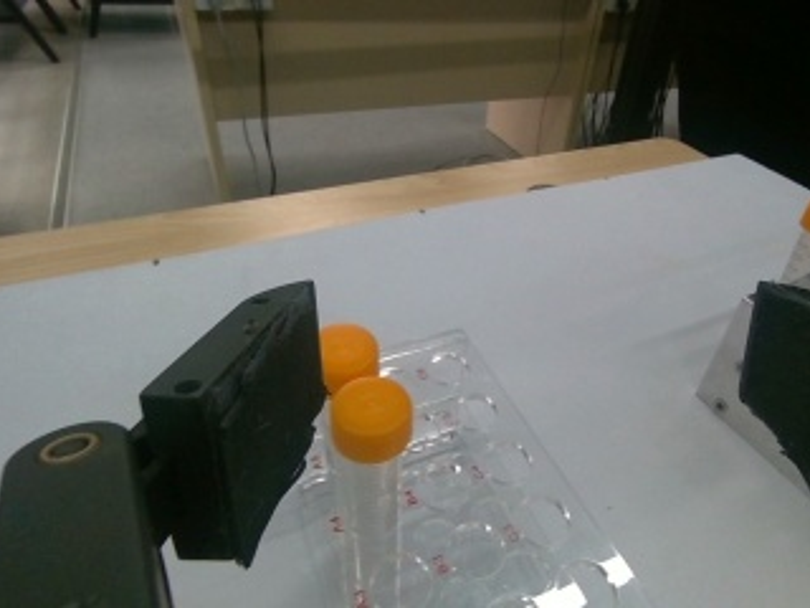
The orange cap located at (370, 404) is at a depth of 14.0 cm.
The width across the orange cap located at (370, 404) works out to 1.9 cm.
